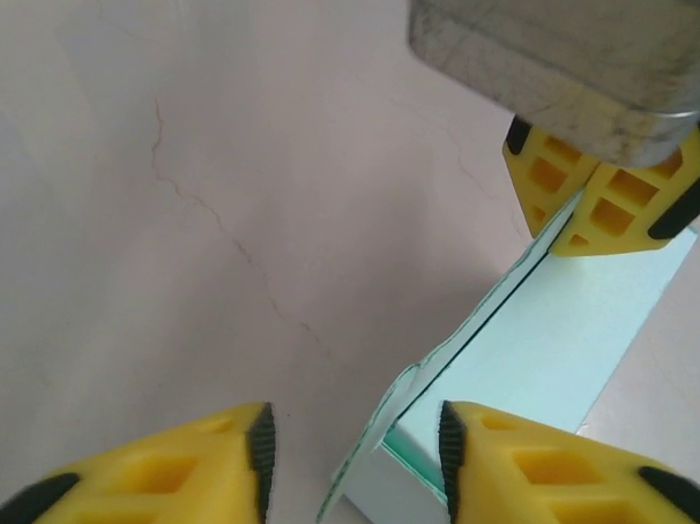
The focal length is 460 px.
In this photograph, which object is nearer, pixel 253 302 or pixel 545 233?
pixel 545 233

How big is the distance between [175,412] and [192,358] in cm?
2.7

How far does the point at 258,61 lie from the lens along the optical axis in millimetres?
354

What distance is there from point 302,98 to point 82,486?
0.317 meters

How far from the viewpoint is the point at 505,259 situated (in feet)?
0.940

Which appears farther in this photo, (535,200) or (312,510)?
(312,510)

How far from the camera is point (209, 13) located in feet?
1.243

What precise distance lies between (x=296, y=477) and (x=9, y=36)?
1.221 feet

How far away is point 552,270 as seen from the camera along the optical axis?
0.153 m

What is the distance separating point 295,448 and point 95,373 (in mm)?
104

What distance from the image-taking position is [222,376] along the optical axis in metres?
0.228

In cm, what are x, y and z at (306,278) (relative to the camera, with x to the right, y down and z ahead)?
(-2.5, 1.0, 26.2)

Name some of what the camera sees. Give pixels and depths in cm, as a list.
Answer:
- paper box (558, 327): 14.4 cm

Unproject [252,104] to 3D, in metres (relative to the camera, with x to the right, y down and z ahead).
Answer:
(-0.071, -0.115, 0.329)

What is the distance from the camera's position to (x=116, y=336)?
0.758 feet

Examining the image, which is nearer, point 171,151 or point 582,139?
point 582,139

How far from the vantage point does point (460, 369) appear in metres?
0.131

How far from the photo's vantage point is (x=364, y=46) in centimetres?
38.1
